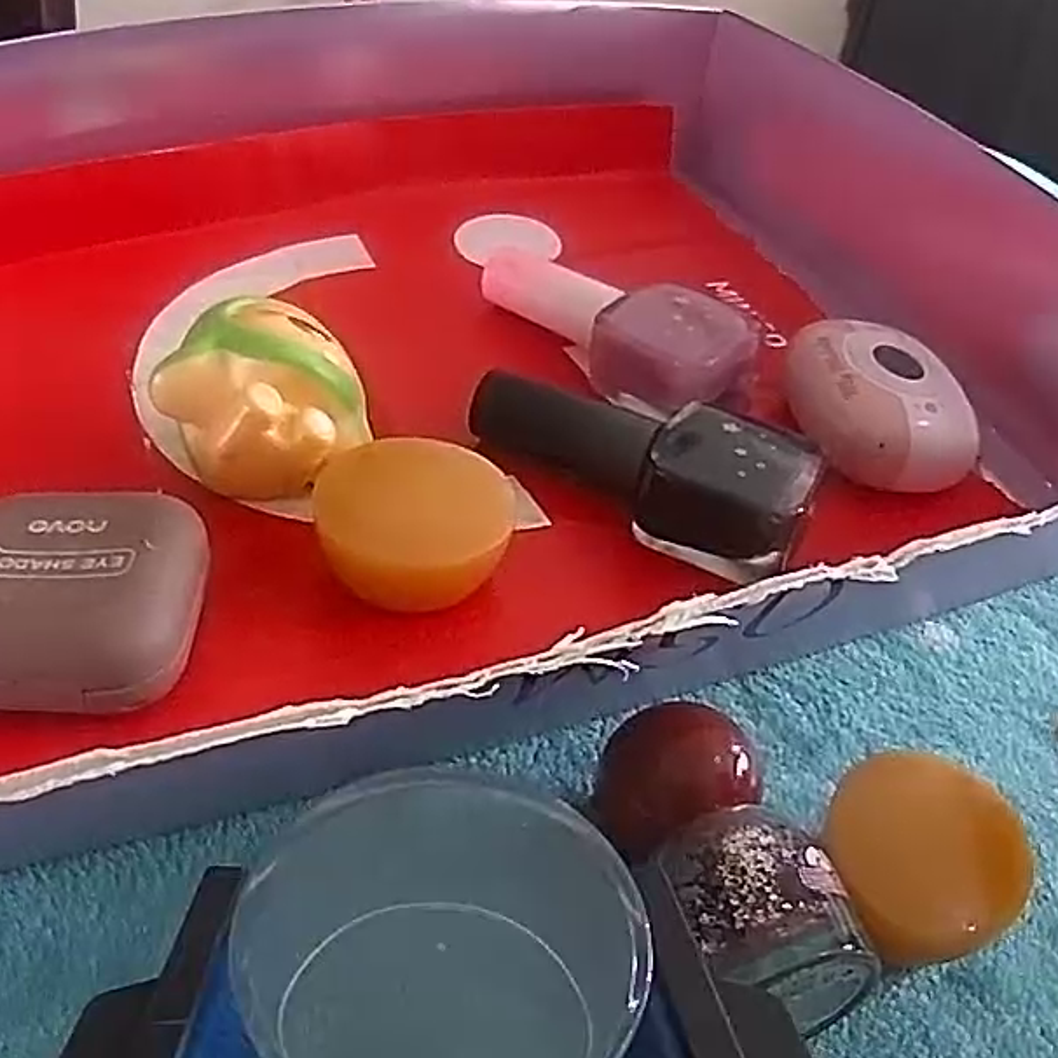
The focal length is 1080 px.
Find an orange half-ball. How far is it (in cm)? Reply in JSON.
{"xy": [414, 524], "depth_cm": 18.8}
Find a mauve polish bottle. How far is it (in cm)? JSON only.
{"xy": [645, 330], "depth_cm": 23.9}
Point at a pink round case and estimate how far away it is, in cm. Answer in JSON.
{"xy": [884, 405], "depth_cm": 21.9}
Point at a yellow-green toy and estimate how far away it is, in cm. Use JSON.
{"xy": [264, 383], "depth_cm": 19.5}
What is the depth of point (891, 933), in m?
0.142
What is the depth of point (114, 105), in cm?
27.1
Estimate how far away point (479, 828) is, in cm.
10.3
